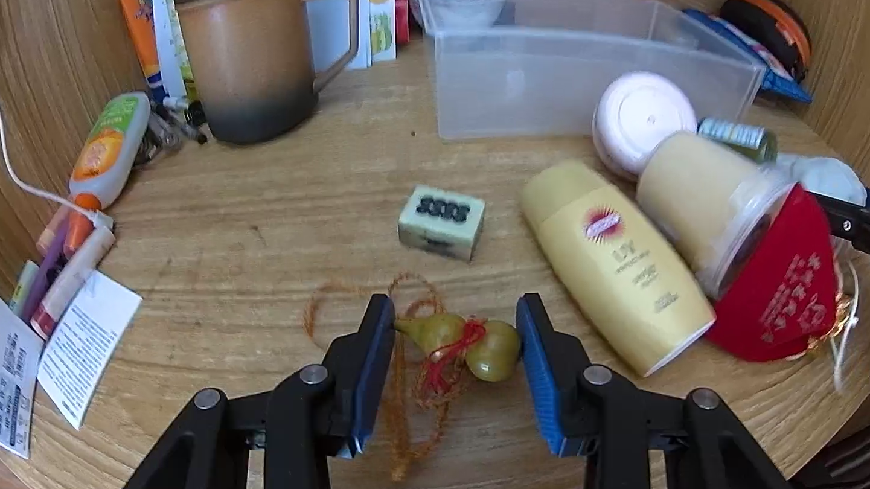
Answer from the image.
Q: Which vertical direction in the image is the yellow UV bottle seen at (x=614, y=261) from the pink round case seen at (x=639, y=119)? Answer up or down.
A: down
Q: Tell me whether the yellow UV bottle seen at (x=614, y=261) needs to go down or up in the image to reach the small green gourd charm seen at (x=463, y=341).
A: down
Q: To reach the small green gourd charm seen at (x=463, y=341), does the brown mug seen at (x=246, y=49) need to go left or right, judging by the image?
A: right
